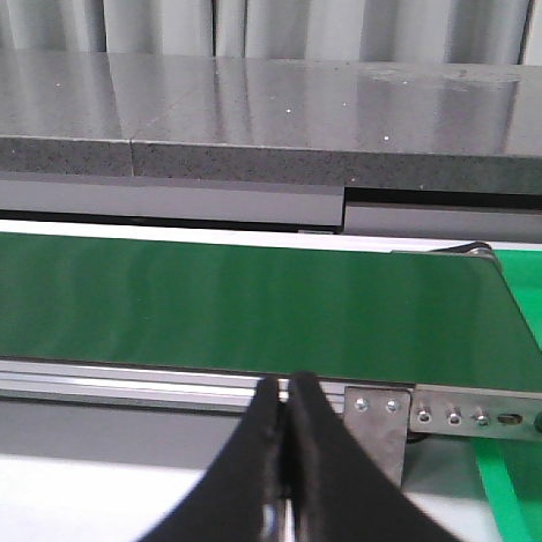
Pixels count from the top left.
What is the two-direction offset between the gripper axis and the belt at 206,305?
In the gripper's own frame, pointing the fingers straight at the belt at 206,305 calls for a shift of 5.2 centimeters to the left and 7.7 centimeters down.
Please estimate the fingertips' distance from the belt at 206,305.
The belt at 206,305 sits 24.1 centimeters from the gripper's fingertips.
